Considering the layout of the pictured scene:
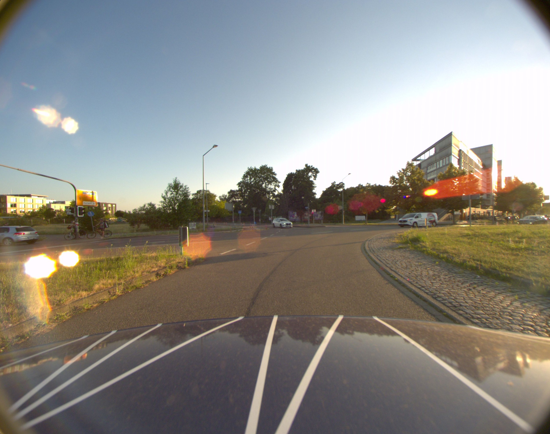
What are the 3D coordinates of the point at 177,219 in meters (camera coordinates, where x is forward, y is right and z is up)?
(29.02, -14.83, -0.07)

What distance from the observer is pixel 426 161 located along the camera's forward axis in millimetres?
79595

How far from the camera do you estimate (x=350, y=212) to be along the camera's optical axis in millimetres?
68878

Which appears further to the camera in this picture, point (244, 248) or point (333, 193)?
point (333, 193)

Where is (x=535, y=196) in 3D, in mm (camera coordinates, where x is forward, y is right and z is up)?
(52958, 71264, 6175)

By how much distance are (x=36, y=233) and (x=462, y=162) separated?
4175 inches

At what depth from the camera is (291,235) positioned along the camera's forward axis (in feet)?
57.8

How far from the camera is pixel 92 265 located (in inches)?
253

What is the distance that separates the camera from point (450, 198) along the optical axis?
125ft

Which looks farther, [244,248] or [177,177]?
[177,177]

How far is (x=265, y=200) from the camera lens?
69.6m

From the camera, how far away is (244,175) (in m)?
68.0

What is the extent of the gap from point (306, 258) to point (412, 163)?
149 ft

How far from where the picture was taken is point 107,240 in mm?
17892

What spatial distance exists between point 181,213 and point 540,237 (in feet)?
109

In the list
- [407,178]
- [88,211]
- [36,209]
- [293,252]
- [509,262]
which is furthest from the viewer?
[36,209]

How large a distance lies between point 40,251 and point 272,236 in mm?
15036

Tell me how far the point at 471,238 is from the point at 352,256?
7242 millimetres

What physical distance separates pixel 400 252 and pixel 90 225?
3242 cm

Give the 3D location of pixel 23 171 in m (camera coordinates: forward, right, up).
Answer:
(14.15, -18.49, 3.48)

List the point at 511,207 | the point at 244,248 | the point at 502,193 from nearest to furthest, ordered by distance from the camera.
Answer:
the point at 244,248
the point at 511,207
the point at 502,193

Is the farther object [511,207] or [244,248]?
[511,207]

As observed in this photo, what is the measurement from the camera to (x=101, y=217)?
2488 centimetres
